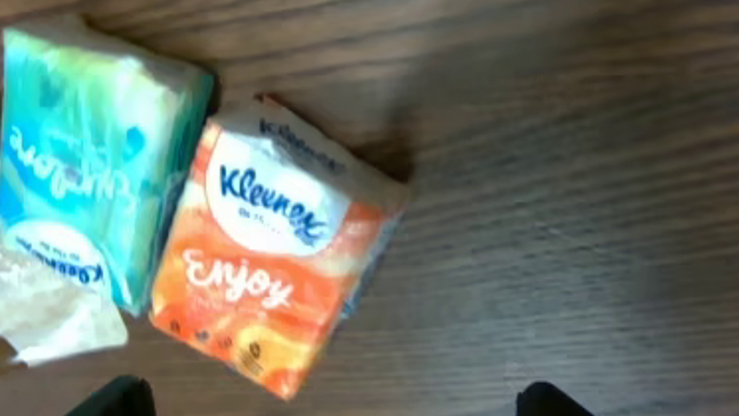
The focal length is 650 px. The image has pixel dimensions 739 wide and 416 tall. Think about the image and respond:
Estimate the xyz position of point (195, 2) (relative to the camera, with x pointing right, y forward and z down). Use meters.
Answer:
(-0.048, 0.173, -0.057)

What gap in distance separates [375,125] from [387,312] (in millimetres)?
60

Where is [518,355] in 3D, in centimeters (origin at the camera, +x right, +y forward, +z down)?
(4.4, 19.5, 4.3)

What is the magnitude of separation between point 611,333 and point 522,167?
55 mm

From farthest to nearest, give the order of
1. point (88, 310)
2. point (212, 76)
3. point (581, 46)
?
point (88, 310)
point (212, 76)
point (581, 46)

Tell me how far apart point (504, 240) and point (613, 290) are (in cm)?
3.2

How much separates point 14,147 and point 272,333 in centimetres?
8.8

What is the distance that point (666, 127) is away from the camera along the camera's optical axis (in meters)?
0.16

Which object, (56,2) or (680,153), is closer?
(680,153)

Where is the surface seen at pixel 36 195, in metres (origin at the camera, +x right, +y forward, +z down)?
(-0.093, 0.175, -0.004)

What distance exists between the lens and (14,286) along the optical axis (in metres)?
0.21

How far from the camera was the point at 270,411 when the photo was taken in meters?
0.23

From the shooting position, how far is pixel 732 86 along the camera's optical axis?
149 millimetres

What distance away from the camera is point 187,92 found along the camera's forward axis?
164 millimetres

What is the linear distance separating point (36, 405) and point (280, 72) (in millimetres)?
189

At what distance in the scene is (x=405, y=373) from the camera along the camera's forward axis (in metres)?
0.21

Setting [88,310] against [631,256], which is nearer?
[631,256]

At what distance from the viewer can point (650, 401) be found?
18.9 centimetres

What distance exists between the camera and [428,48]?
6.41 inches

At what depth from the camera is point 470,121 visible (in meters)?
0.17

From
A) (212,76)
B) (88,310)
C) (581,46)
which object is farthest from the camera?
(88,310)

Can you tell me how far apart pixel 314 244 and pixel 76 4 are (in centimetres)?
10.3
